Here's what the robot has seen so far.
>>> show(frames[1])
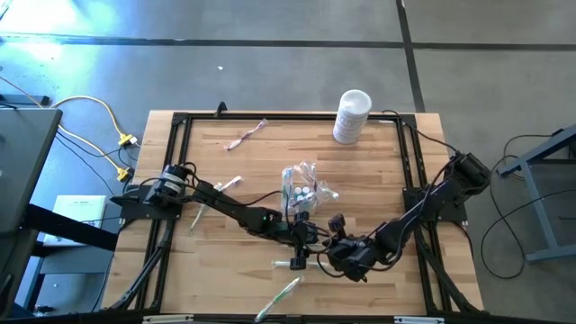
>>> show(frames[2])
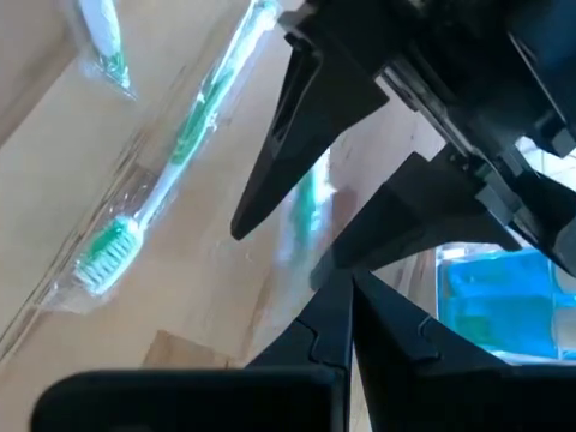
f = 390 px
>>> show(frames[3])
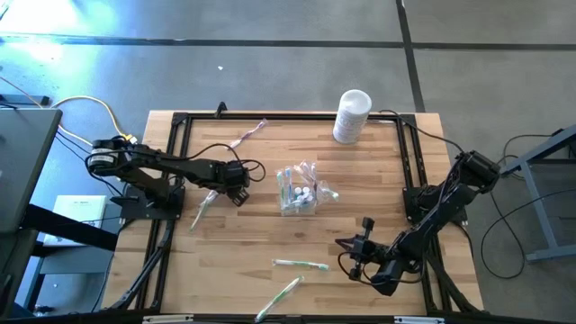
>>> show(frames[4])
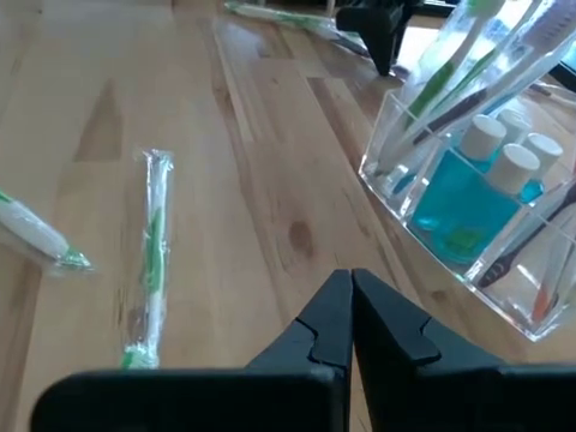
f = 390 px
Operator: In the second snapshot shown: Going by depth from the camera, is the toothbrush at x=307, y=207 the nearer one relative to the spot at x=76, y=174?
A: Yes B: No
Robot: B
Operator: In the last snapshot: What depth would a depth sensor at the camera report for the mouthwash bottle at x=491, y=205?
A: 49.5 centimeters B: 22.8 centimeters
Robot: B
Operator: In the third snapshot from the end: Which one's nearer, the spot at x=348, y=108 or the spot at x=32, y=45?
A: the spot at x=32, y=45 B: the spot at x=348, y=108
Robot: B
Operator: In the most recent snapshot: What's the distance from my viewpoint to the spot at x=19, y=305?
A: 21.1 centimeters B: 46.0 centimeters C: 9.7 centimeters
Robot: A
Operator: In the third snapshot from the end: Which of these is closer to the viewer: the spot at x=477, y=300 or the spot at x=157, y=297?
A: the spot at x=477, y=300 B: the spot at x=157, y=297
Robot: B
